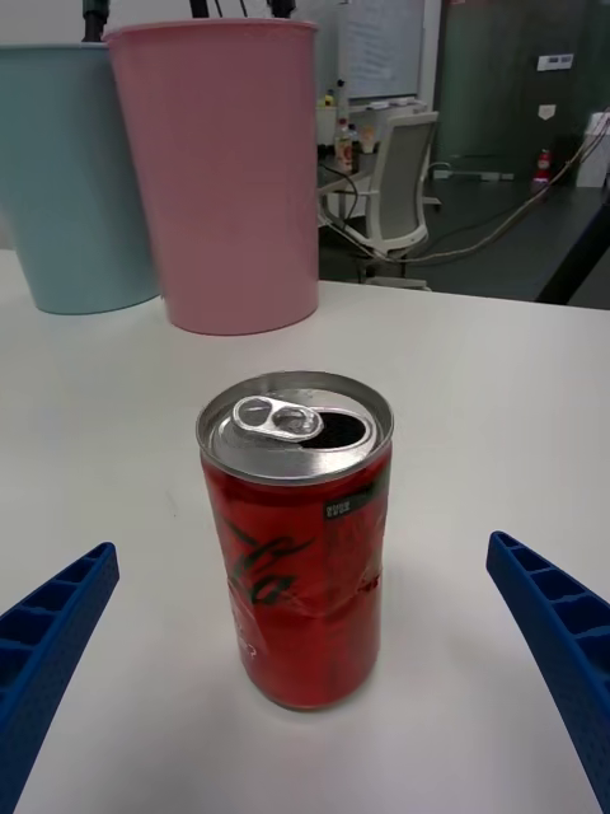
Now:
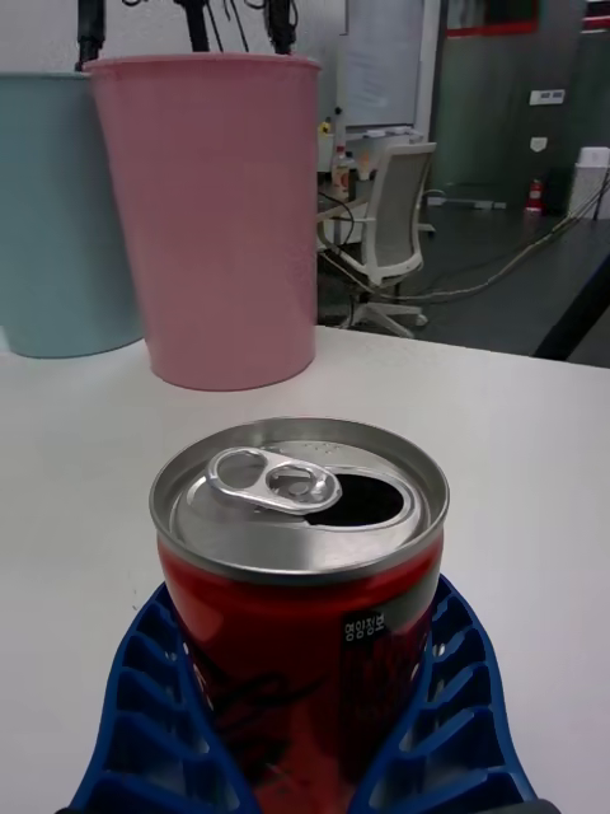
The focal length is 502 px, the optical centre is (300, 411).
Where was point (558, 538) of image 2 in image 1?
[530, 437]
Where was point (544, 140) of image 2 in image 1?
[553, 107]
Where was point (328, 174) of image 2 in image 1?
[331, 148]
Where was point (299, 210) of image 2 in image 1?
[300, 164]
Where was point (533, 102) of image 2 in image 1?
[540, 68]
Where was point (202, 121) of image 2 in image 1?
[211, 82]
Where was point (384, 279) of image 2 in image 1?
[389, 251]
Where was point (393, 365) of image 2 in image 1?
[390, 310]
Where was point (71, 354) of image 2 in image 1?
[95, 309]
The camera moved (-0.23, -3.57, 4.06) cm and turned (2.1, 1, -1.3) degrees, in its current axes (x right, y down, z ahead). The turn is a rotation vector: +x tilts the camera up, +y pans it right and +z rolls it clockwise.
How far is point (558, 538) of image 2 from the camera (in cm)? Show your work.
Same point in image 1: (530, 437)
Lens distortion: small
With the camera's turn undone = (530, 437) rotated by (-2.1, -1, 1.3) degrees = (519, 460)
Shift in y = 460 - 538 = -78 px
Pixels from centre = 460 - 411 = 49 px
Depth = (focal length × move down - pixels from centre × move ahead) / shift = (502 × (-3.57) - 49 × 4.06) / (-78) = (-1792.14 - 198.94) / (-78) = -1991.08 / (-78) = 25.5 cm
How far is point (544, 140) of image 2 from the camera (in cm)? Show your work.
Same point in image 1: (553, 107)
Lens distortion: small
With the camera's turn undone = (553, 107) rotated by (-2.1, -1, 1.3) degrees = (543, 140)
Shift in x = 543 - 544 = -1 px, too small to triangulate
Depth by eye ≈ 557.9 cm
